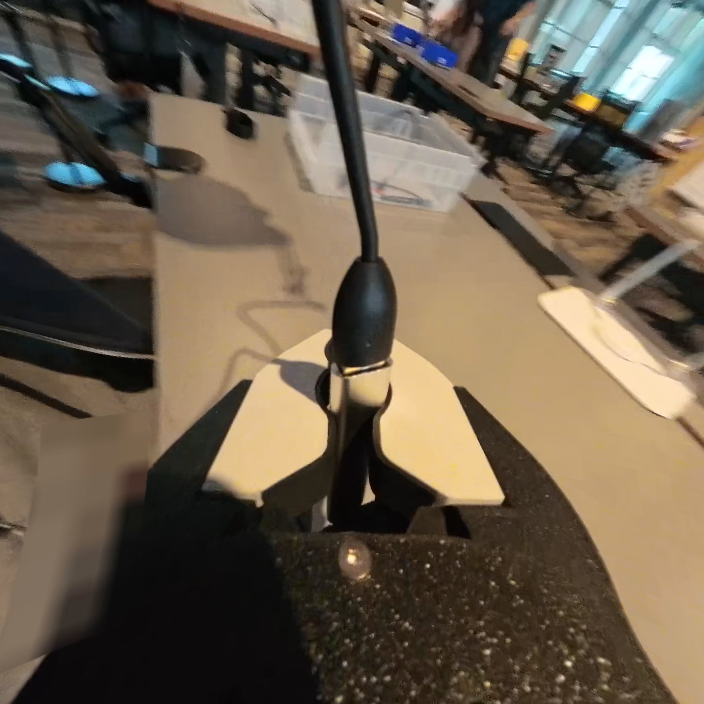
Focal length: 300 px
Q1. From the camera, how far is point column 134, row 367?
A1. Maybe 38 cm.

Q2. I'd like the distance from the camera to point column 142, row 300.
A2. Looks like 39 cm.

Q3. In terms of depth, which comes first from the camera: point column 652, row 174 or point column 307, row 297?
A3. Point column 307, row 297 is nearer the lens.

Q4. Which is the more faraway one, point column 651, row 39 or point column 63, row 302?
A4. My answer is point column 651, row 39.

